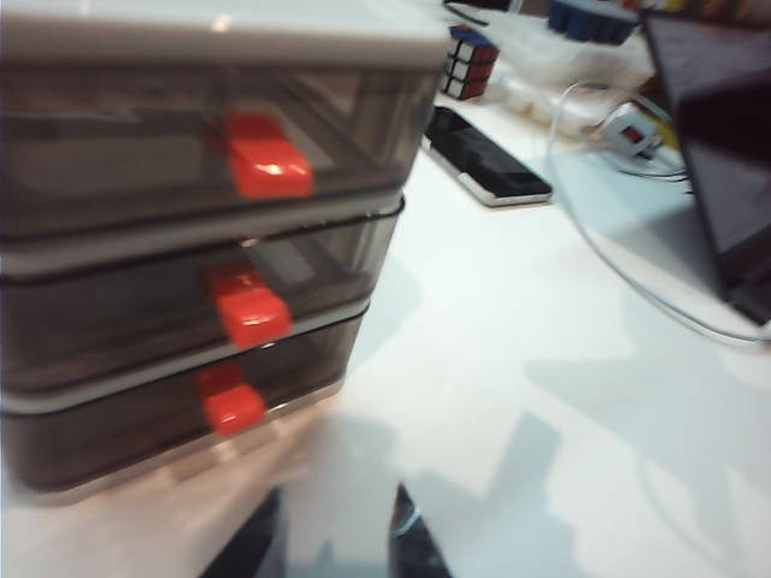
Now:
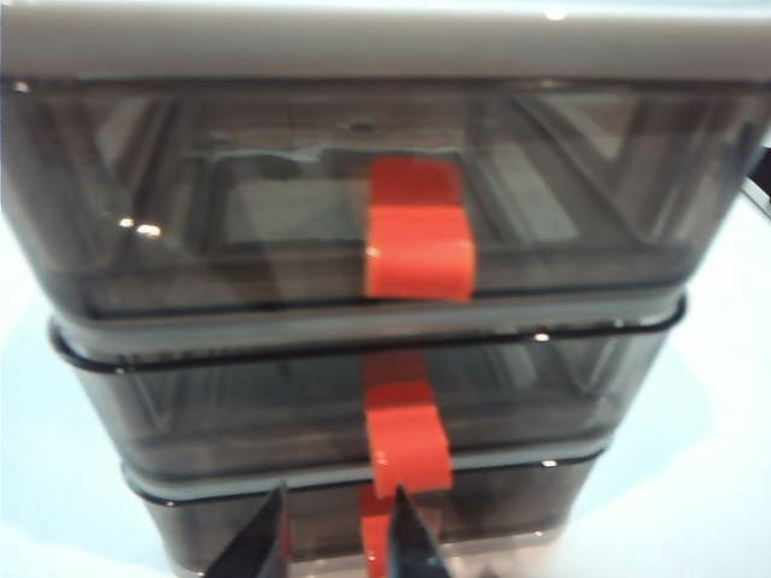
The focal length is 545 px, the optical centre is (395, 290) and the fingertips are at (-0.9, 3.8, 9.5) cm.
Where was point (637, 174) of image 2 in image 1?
[366, 122]
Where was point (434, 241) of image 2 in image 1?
[283, 161]
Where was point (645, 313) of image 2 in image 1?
[383, 206]
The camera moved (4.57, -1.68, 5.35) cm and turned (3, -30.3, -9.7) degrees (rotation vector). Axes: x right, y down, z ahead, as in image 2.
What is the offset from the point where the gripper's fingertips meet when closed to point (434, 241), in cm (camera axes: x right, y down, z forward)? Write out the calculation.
Match in image 1: (283, 161)
Lens distortion: small
With the camera's turn undone = (283, 161) rotated by (-3, 30.3, 9.7) degrees = (600, 194)
Disparity in x = 600 - 434 = 166 px
Pixels from centre = 600 - 395 = 205 px
Depth = (focal length * move right - pixels from centre * move ahead) / disparity = (545 * 4.57 - 205 * 5.35) / 166 = (2490.65 - 1096.75) / 166 = 1393.9 / 166 = 8.4 cm
Right of the camera = (x - centre x) * depth / focal length = (434 - 395) * 8.4 / 545 = 0.6 cm
Down from the camera = (y - centre y) * depth / focal length = (241 - 290) * 8.4 / 545 = -0.8 cm
Offset = (right, down, depth) - fingertips = (0.6, -0.8, 8.4) - (-0.9, 3.8, 9.5) = (1.5, -4.6, -1.1) cm
Between the fingers? no
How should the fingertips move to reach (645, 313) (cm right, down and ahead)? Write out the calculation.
Match in image 1: (383, 206)
Lens distortion: small
With the camera's turn undone = (383, 206) rotated by (-3, 30.3, 9.7) degrees = (710, 252)
Disparity in x = 710 - 645 = 65 px
Pixels from centre = 710 - 395 = 315 px
Depth = (focal length * move right - pixels from centre * move ahead) / disparity = (545 * 4.57 - 315 * 5.35) / 65 = (2490.65 - 1685.25) / 65 = 805.4 / 65 = 12.4 cm
Right of the camera = (x - centre x) * depth / focal length = (645 - 395) * 12.4 / 545 = 5.7 cm
Down from the camera = (y - centre y) * depth / focal length = (313 - 290) * 12.4 / 545 = 0.5 cm
Offset = (right, down, depth) - fingertips = (5.7, 0.5, 12.4) - (-0.9, 3.8, 9.5) = (6.6, -3.3, 2.9) cm
Between the fingers? no
